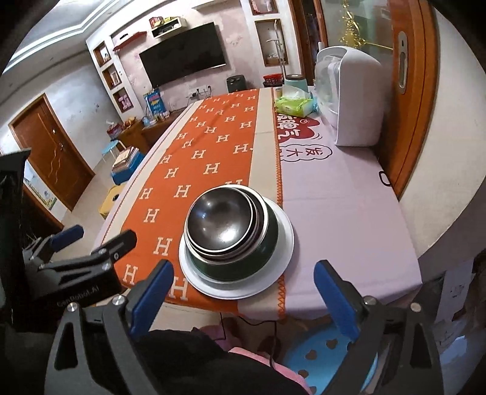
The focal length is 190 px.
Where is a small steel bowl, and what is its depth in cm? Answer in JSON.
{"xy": [220, 221], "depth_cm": 29.3}
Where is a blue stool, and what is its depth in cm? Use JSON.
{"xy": [108, 148], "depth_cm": 196.5}
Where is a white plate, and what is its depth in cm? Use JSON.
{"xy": [243, 288], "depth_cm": 28.3}
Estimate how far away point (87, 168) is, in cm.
253.5
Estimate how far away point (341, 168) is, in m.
0.431
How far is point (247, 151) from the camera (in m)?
0.555
